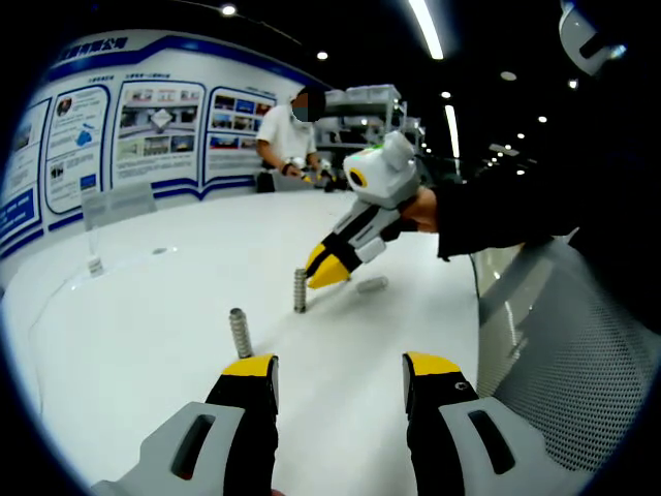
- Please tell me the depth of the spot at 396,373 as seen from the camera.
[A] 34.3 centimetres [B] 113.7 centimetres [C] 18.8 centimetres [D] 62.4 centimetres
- [C]
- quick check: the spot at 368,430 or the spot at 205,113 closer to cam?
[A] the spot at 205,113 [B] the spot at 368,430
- [B]
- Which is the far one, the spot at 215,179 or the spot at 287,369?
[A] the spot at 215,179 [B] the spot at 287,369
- [A]
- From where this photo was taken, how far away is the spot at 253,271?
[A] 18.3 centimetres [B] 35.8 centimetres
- [B]
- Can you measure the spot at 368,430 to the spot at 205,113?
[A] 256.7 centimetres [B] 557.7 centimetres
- [A]
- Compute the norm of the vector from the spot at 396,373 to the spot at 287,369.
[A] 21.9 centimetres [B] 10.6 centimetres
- [B]
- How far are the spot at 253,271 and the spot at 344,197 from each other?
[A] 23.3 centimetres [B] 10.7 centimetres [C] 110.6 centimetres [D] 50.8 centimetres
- [C]
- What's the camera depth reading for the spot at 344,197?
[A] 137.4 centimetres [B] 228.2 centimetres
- [A]
